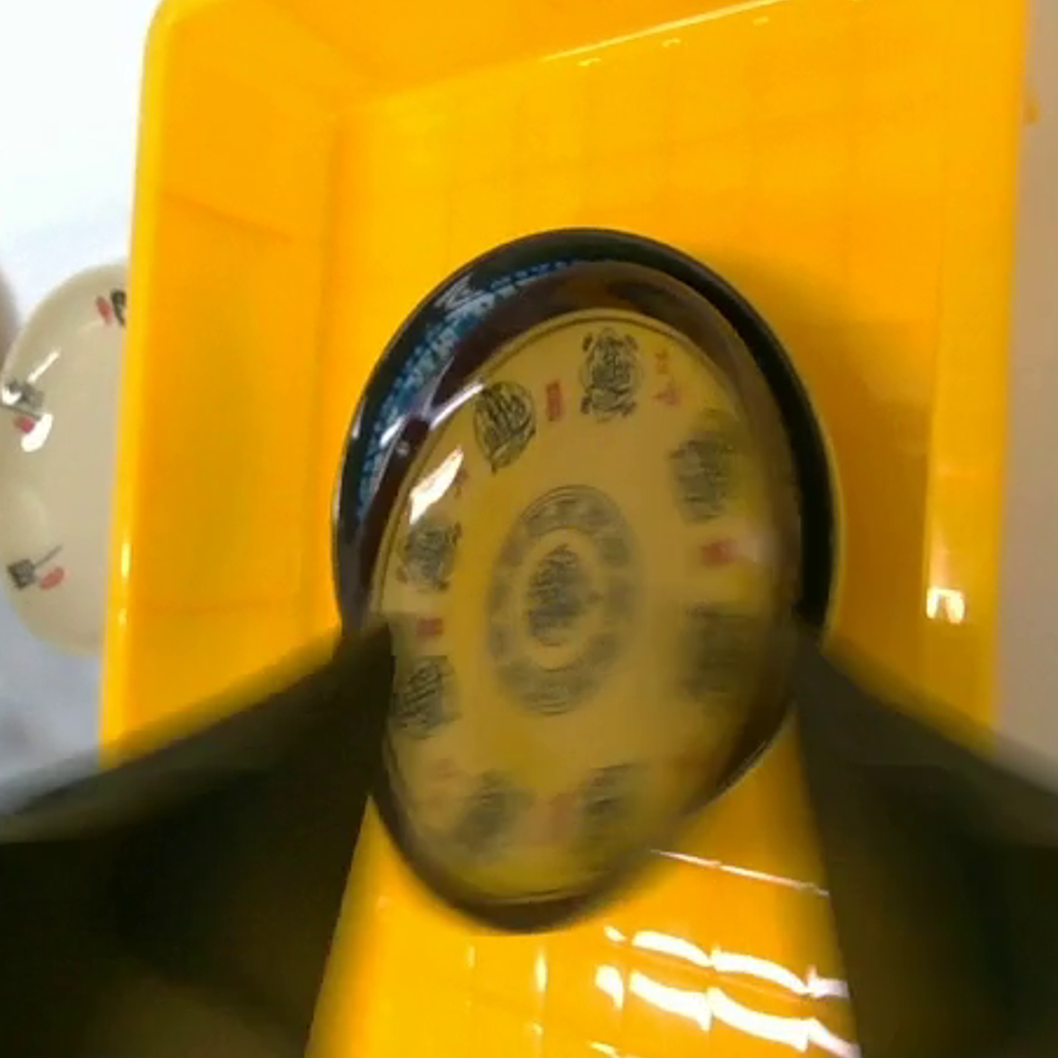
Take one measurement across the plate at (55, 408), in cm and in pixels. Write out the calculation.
Real size ≈ 15.0 cm
Opposite edges: (37, 634), (62, 286)
Apparent size = √((62 − 37)² + (634 − 286)²) = 349 px
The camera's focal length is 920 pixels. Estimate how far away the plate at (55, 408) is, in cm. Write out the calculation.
Distance from the camera = focal length × real size ÷ apparent size = 920 × 15.0 ÷ 349 = 39.5 cm
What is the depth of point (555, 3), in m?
0.250
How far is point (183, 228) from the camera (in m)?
0.275
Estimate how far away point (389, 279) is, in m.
0.301
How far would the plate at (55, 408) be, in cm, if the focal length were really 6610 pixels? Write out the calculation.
Distance from the camera = focal length × real size ÷ apparent size = 6610 × 15.0 ÷ 349 = 284.1 cm
